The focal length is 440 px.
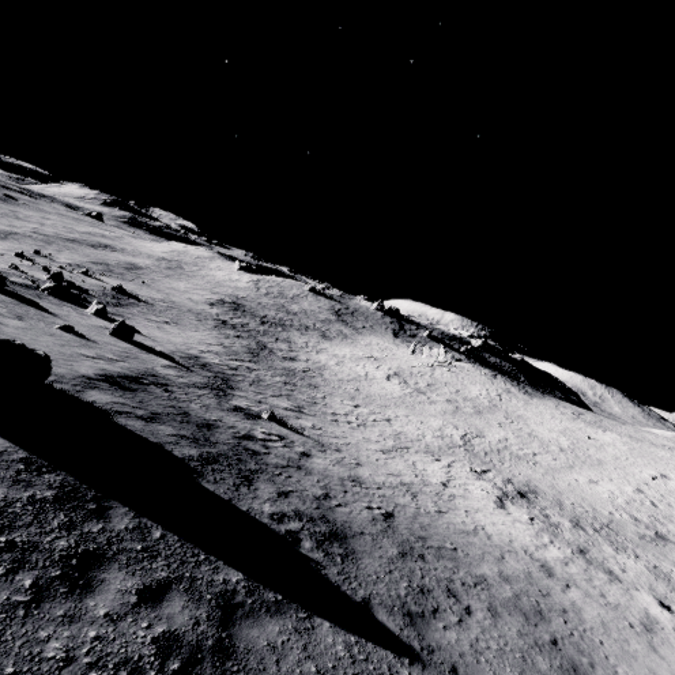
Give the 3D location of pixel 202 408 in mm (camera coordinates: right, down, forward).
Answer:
(-5304, 2773, 17617)

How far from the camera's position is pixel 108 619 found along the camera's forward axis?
19.1 ft

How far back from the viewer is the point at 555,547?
1794 cm

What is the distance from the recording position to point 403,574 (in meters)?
10.9

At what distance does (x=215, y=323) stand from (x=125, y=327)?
27.6 m

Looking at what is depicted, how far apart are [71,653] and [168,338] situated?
1341 inches

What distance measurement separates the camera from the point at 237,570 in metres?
8.06

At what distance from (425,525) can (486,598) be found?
3432 millimetres

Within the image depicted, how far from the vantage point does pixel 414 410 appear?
4192 cm

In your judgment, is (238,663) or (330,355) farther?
(330,355)

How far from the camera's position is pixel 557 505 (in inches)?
975

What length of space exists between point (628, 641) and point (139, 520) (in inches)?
507

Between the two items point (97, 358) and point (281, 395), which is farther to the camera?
point (281, 395)

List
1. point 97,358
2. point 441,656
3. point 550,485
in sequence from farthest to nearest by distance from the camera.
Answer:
1. point 550,485
2. point 97,358
3. point 441,656

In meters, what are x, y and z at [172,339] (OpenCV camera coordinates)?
(-13.89, 0.11, 37.29)

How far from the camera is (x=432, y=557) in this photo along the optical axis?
12616mm

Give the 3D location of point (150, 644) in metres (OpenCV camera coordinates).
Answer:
(-2.29, 3.75, 5.77)

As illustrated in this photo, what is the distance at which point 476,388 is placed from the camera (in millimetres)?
57047

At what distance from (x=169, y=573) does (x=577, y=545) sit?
59.5ft

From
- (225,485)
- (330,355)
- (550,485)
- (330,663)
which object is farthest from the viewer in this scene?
(330,355)

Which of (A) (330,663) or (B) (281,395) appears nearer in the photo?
(A) (330,663)

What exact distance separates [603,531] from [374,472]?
12385 mm

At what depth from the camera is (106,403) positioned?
13139 millimetres
